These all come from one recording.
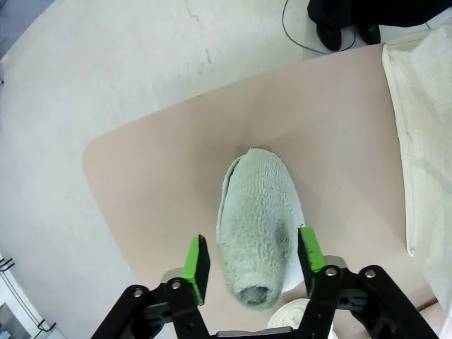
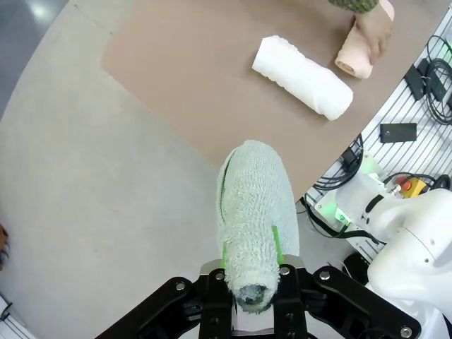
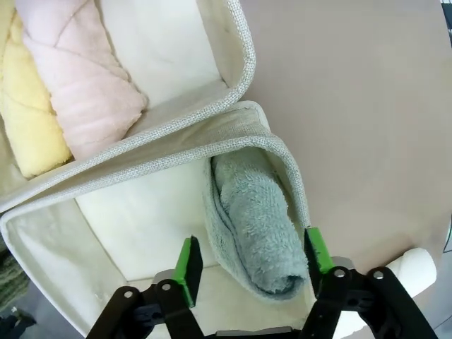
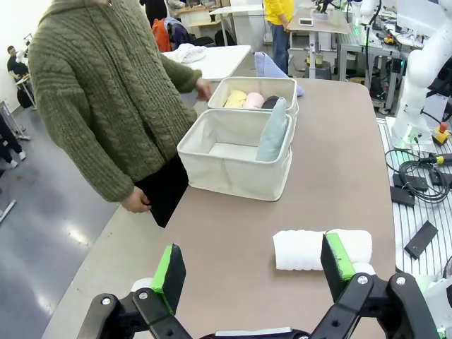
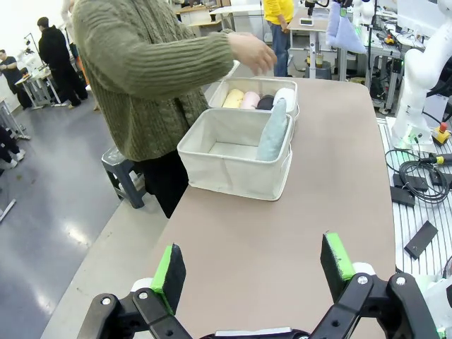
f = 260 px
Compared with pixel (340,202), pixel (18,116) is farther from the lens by 3669 millimeters.
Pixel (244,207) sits 680 millimeters from the camera.
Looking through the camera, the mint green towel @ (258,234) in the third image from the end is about 121 millimeters away.
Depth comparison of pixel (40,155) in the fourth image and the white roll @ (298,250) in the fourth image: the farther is pixel (40,155) in the fourth image.
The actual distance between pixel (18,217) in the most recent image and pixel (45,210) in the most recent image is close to 427 millimeters.
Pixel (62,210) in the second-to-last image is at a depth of 2045 millimeters.
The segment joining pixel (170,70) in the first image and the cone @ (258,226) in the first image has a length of 1166 millimeters.
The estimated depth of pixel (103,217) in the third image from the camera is 323 millimeters.
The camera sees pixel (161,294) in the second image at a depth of 98 millimeters.
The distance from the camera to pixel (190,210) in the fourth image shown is 702 millimeters.
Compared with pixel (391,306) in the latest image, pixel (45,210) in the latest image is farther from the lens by 1993 millimeters.
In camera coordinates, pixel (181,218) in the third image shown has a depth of 325 millimeters.
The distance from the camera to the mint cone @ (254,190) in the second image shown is 151 millimeters.
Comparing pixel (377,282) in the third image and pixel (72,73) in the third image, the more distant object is pixel (72,73) in the third image.
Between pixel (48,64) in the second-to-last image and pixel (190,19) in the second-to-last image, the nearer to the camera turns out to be pixel (48,64) in the second-to-last image.
